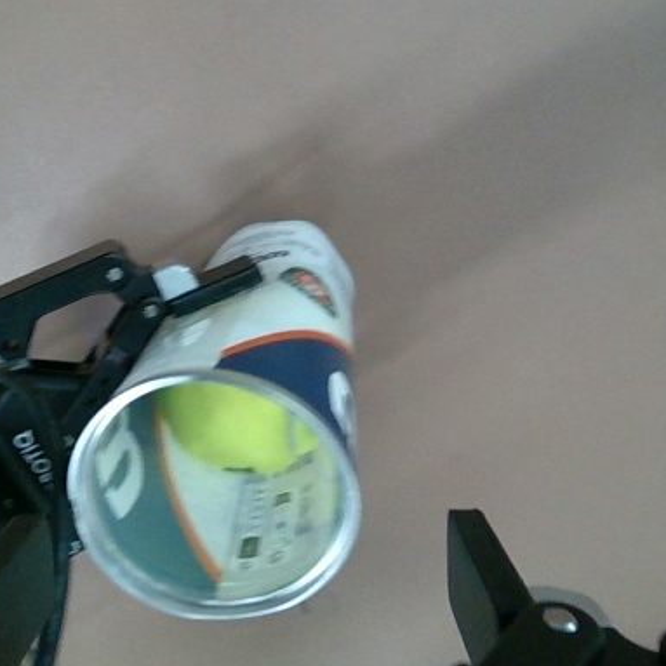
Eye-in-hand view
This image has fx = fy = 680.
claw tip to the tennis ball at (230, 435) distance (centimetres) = 9.4
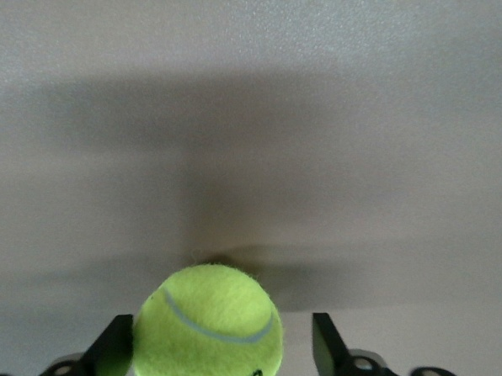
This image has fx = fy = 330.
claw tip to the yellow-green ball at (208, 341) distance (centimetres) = 3.7
